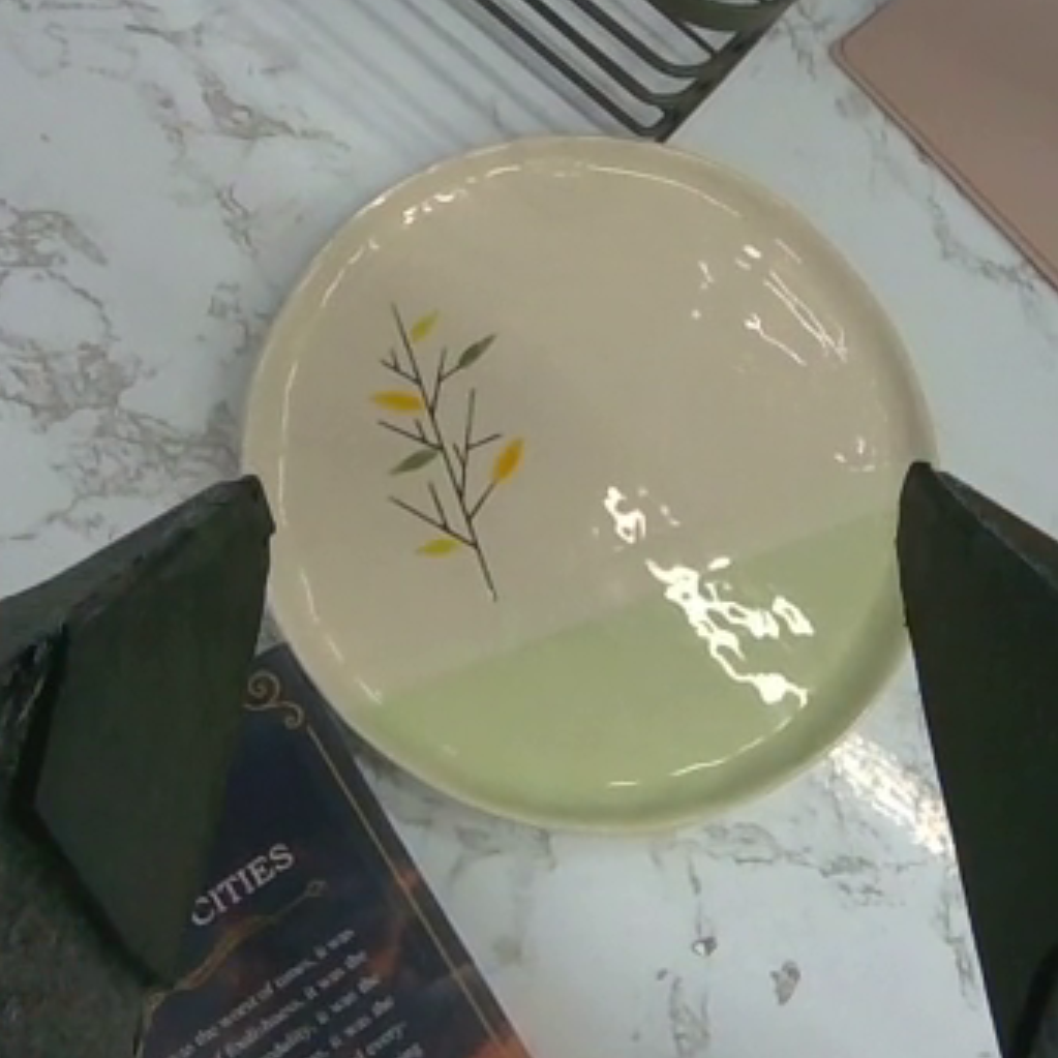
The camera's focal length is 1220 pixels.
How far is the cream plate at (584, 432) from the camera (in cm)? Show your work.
Real span ≈ 21.0 cm
Edge pixels: (587, 141), (587, 826)
Apparent span = 826 - 141 = 685 px
Distance = focal length · real span / apparent span = 1220 · 21.0 / 685 = 37.4 cm
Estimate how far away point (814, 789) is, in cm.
35.6
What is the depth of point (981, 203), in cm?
43.2
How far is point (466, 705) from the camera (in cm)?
33.7
